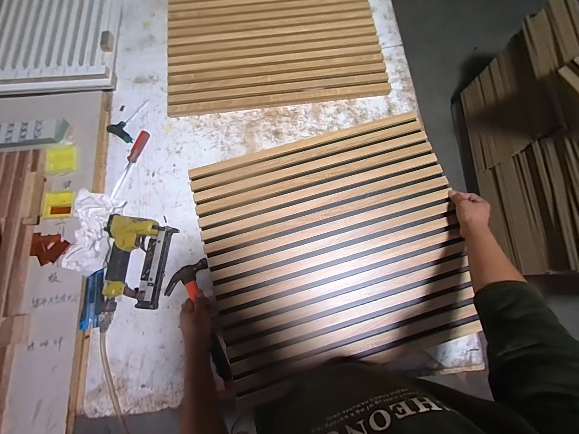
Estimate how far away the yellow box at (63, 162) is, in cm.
60.4
